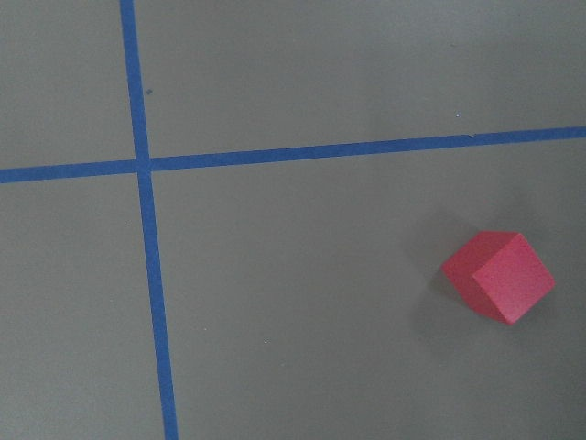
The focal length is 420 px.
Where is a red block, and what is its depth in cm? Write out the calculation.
Pixel: (497, 272)
Endpoints: (470, 240), (529, 309)
Apparent size = sqrt((529 - 470)^2 + (309 - 240)^2) = 91 px
Real size ≈ 6.9 cm
Distance from the camera = focal length * real size / apparent size = 420 * 6.9 / 91 = 31.8 cm
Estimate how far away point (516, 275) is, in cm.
31.1
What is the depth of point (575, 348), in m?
0.38
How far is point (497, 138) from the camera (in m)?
0.36
